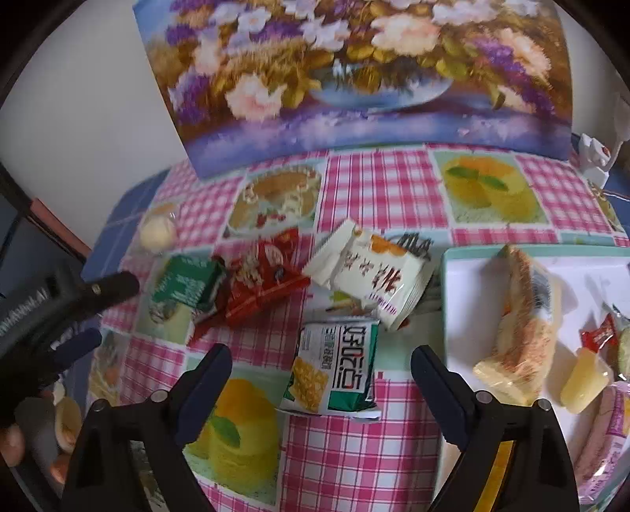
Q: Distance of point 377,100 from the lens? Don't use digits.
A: Twenty-two centimetres.
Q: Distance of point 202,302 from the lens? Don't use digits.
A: Seventeen centimetres.
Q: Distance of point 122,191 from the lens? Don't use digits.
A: Fifty-five centimetres.
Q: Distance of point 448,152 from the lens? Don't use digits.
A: Twenty-three centimetres.
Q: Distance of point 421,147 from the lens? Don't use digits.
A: Twenty-five centimetres.
